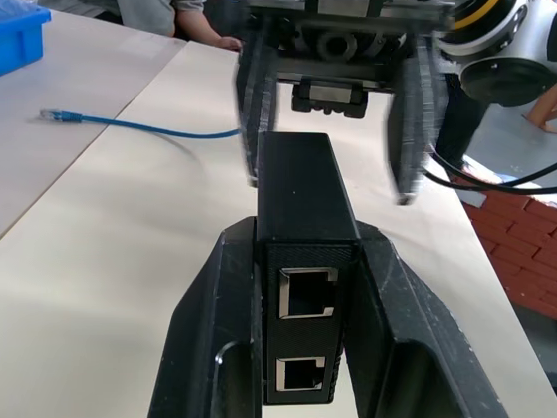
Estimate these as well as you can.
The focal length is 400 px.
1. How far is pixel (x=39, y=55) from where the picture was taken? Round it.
0.48m
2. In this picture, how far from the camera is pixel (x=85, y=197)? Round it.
0.31m
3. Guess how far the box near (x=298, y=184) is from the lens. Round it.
0.09m
